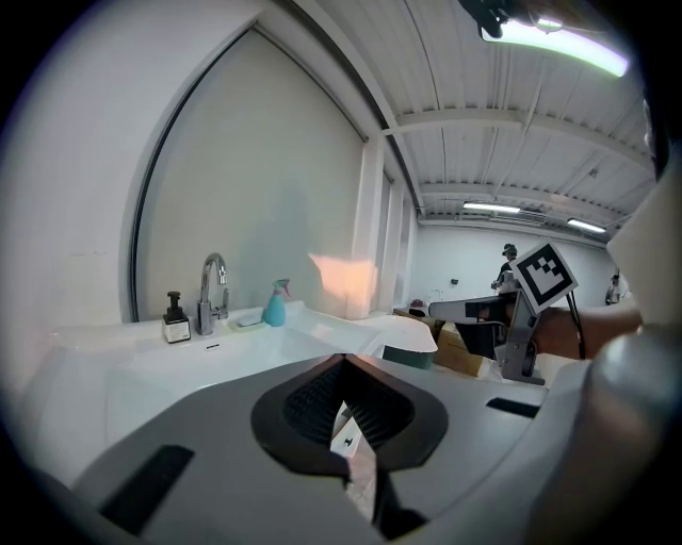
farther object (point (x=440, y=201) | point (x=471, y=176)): Point (x=440, y=201).
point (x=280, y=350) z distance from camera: 0.6 m.
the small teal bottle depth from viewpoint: 0.6 m.
